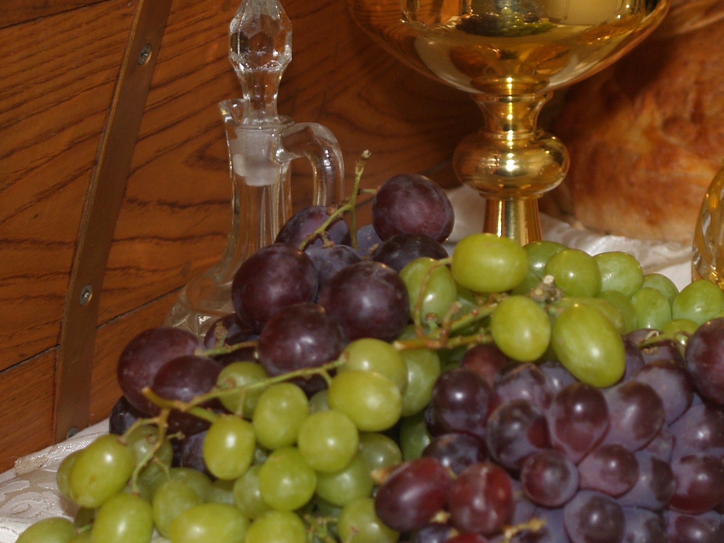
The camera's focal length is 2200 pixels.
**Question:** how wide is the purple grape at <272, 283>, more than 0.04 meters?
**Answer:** No.

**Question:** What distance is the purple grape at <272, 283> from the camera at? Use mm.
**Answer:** 854

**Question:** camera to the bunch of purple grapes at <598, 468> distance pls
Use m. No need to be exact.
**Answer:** 0.80

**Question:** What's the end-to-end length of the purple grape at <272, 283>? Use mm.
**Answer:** 34

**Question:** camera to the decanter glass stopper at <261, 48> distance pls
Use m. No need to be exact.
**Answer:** 1.00

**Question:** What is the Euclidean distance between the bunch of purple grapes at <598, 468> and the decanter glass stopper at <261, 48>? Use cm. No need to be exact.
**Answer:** 29

